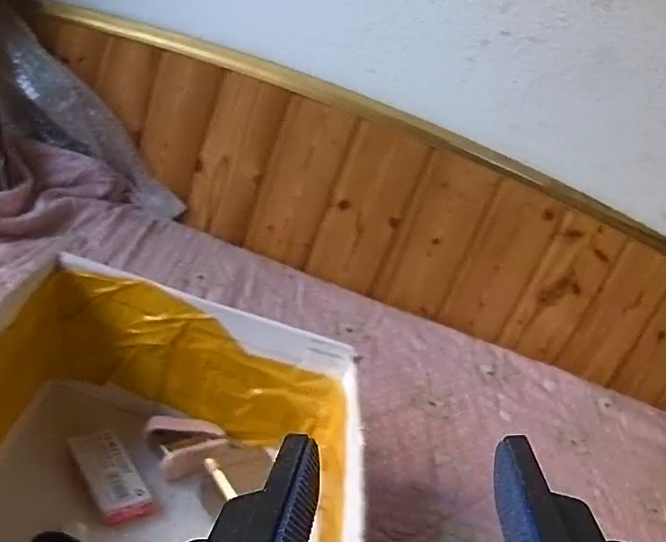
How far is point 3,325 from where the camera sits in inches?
11.40

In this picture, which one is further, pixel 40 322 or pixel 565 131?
pixel 565 131

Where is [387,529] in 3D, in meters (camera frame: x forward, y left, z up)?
(0.385, -0.038, -0.194)

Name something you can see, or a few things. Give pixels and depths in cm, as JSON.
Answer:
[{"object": "red-and-white packet", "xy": [113, 491], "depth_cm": 31.8}, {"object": "pink stapler", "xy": [182, 437], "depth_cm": 38.1}, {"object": "white box", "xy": [221, 333], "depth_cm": 37.2}]

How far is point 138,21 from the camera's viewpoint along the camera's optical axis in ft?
2.11

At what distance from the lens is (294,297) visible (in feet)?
2.12

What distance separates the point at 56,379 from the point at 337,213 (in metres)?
0.40

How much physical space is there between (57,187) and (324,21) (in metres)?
0.38

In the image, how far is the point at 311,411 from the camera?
1.297 feet

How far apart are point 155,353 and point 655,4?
64.1 centimetres

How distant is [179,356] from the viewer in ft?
1.25

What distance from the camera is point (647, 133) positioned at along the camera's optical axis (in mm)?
580

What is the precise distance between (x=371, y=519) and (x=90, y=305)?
259mm

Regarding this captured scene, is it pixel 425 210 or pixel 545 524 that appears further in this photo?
pixel 425 210

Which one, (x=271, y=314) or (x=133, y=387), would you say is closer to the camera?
(x=133, y=387)

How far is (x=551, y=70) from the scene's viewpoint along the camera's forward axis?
0.58 meters

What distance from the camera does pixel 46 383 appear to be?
15.05 inches

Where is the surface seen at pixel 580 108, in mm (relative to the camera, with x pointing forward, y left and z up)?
(588, -285, 196)
